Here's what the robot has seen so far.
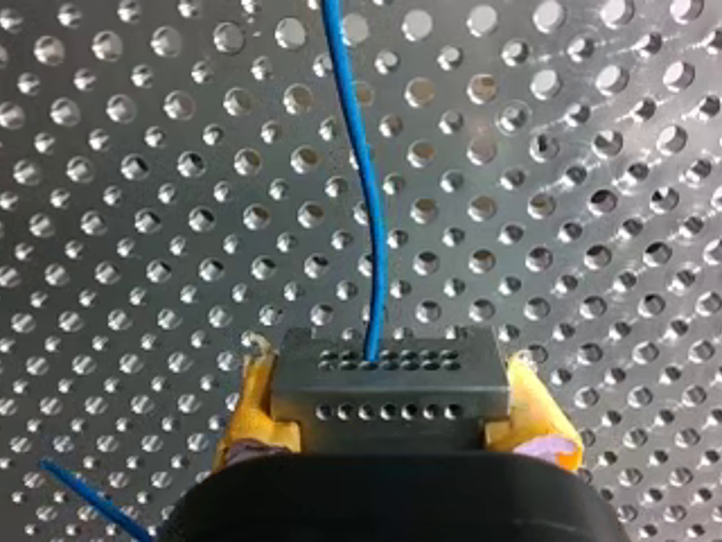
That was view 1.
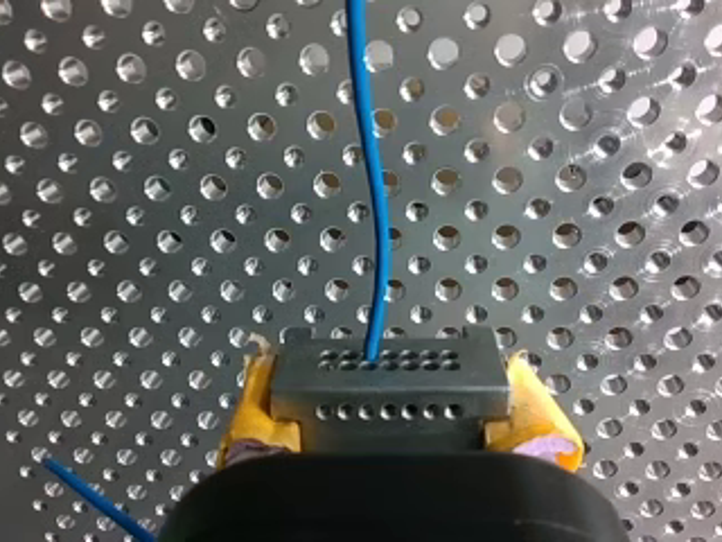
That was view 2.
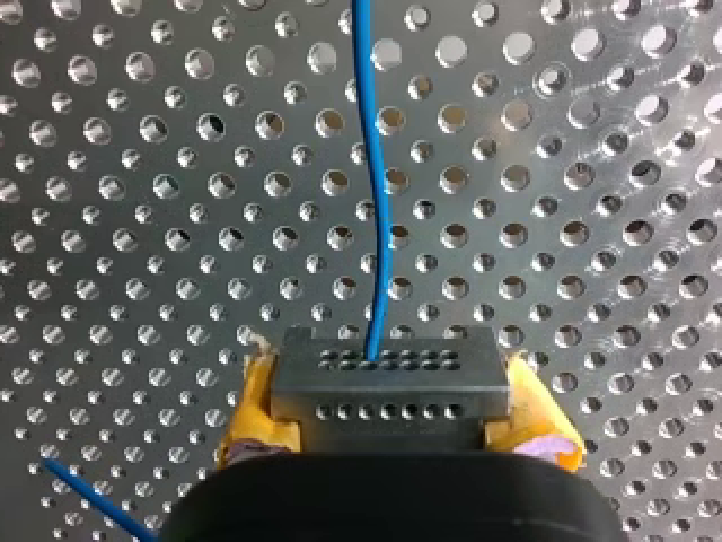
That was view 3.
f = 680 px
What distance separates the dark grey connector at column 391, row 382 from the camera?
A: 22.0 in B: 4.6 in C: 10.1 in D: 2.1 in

B

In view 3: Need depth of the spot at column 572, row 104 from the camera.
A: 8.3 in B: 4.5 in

A

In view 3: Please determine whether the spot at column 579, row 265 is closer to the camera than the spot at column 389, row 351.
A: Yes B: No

B

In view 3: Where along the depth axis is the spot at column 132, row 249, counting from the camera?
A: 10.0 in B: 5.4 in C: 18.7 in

A

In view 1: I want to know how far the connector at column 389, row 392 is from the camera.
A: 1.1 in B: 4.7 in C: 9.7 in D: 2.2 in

B

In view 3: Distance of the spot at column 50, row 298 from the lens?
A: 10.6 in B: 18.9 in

A

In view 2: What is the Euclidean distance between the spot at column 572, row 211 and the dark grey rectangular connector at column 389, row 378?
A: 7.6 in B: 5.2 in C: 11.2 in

B

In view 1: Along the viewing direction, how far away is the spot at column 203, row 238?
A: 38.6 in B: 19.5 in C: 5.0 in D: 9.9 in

D

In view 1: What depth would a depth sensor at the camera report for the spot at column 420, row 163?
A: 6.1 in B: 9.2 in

B

